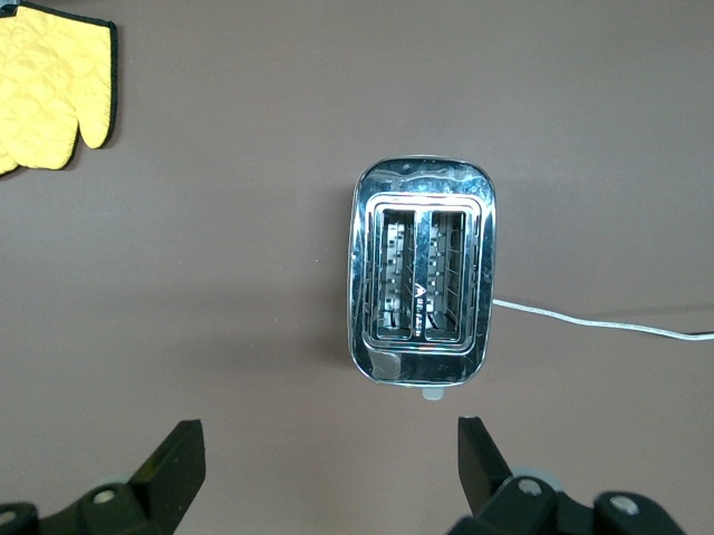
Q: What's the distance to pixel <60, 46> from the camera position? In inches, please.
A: 24.2 in
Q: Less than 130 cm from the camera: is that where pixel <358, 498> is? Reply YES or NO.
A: YES
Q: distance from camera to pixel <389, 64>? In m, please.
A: 0.611 m
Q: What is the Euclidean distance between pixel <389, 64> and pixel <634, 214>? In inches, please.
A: 16.1 in
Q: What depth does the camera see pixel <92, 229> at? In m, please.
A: 0.654 m
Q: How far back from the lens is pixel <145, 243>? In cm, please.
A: 65.3 cm
